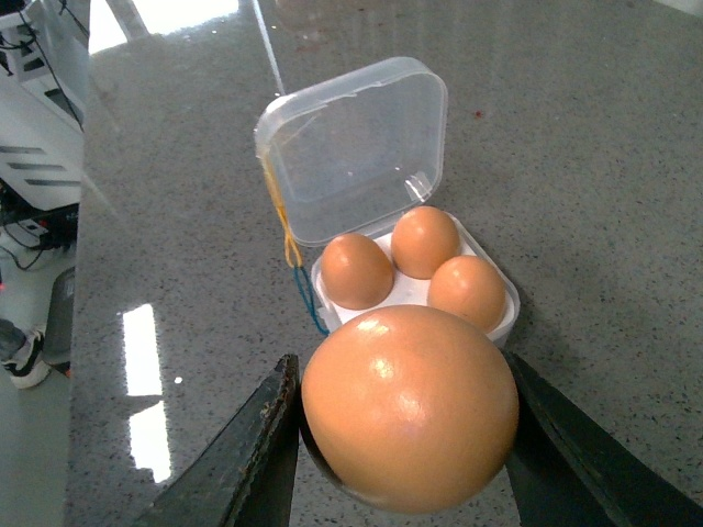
The camera is separated from the spot at pixel column 509, row 172 by 13.9 in.
From the viewpoint of this photo, the egg at column 408, row 406 is 2.9 in away.
Straight-line distance, the spot at pixel column 126, row 141 to the egg at column 408, row 406: 19.8 in.
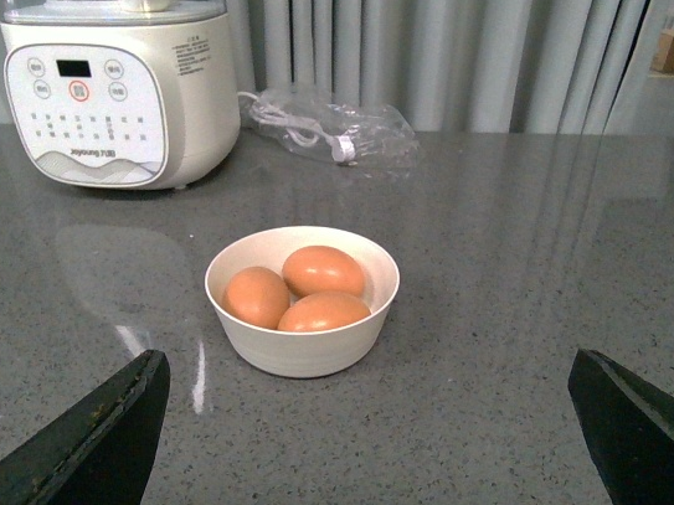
The camera is separated from the egg at column 325, row 269 by 12.7 in.
From the viewpoint of this photo, the bowl at column 303, row 335 is 10.0 in away.
Straight-line distance, the bowl at column 303, row 335 to the spot at pixel column 637, row 498: 7.2 in.
